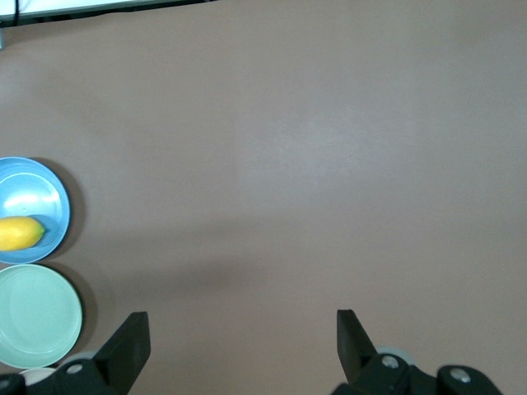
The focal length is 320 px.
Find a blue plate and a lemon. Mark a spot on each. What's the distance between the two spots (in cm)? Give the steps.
Blue plate: at (31, 186), depth ≈ 59.5 cm
Lemon: at (18, 233), depth ≈ 54.7 cm
Difference in the image plane ≈ 8.4 cm
Depth difference = 59.5 − 54.7 = 4.8 cm
Distance = √(difference in the image plane² + depth difference²) = √(8.4² + 4.8²) = 9.7 cm
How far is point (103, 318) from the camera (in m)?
0.618
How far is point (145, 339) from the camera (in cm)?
14.5
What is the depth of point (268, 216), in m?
0.599
